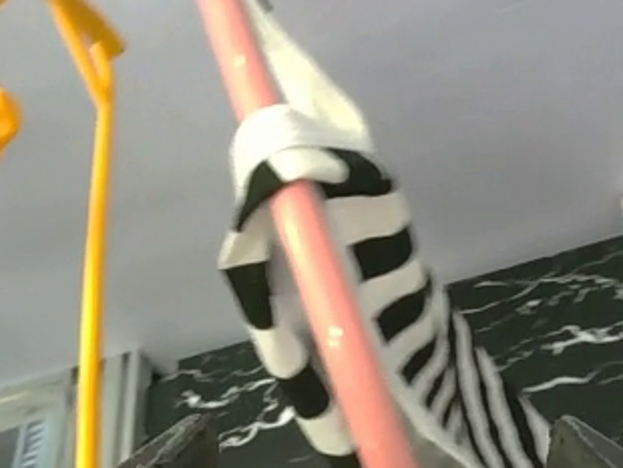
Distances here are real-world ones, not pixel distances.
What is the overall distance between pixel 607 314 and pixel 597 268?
57 millimetres

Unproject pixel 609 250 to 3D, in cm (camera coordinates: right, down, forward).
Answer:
(28.6, 1.5, 73.4)

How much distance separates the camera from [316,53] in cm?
63.4

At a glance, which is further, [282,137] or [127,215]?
[127,215]

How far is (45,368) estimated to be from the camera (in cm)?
85.5

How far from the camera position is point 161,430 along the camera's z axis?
2.511 ft

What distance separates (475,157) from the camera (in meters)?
0.705

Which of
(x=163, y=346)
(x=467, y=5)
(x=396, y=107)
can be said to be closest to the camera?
(x=467, y=5)

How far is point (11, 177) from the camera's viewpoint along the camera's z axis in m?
0.696

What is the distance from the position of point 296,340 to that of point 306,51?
1.459ft

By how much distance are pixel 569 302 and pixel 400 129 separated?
8.71 inches

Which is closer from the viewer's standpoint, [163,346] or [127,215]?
[127,215]

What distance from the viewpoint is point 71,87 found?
0.644 metres

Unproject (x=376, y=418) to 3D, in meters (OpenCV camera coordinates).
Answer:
(0.014, 0.040, 0.168)

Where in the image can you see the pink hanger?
[338,358]

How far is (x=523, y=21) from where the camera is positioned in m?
0.624

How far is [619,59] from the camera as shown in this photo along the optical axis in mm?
651

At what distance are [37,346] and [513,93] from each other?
53.5cm
